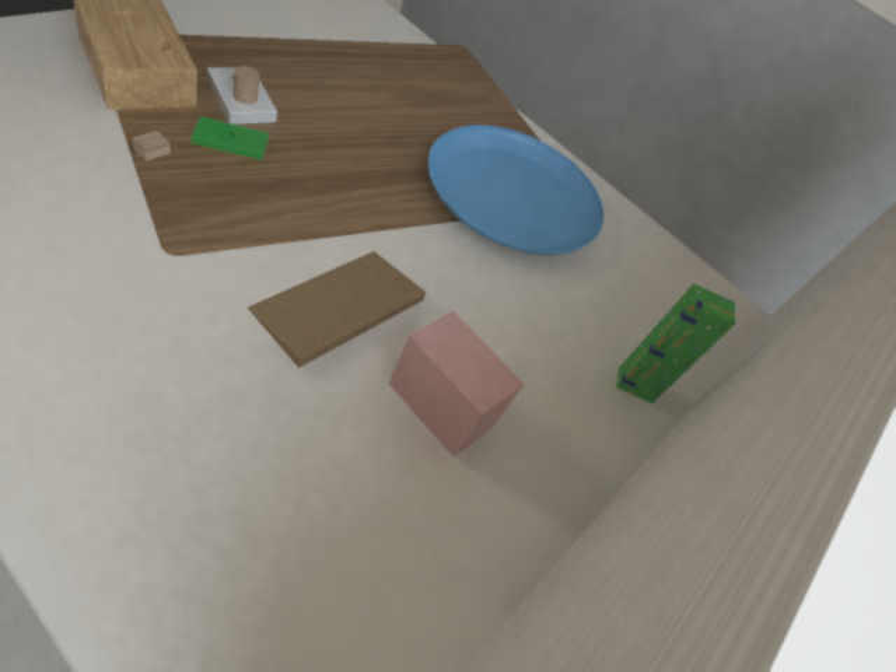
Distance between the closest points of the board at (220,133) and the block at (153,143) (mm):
28
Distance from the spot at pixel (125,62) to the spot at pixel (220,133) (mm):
112
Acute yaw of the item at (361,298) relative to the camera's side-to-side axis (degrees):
44
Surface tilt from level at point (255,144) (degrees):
2
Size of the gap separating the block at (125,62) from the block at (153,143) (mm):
57
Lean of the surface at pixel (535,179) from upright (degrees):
90
